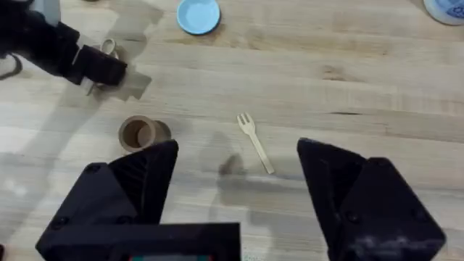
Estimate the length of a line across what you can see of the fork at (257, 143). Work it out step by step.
True span ~ 11.0 cm
Endpoints: (240, 114), (273, 169)
Span in pixels = sqrt((273 - 240)**2 + (169 - 114)**2) = 64 px
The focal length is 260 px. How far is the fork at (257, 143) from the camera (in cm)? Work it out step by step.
Depth = focal length * true span / span in pixels = 260 * 11.0 / 64 = 44.7 cm
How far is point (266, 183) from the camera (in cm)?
44.3
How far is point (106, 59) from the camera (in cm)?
38.1
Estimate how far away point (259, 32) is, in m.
0.483
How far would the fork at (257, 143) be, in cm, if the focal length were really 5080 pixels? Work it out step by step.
Depth = focal length * true span / span in pixels = 5080 * 11.0 / 64 = 873.1 cm
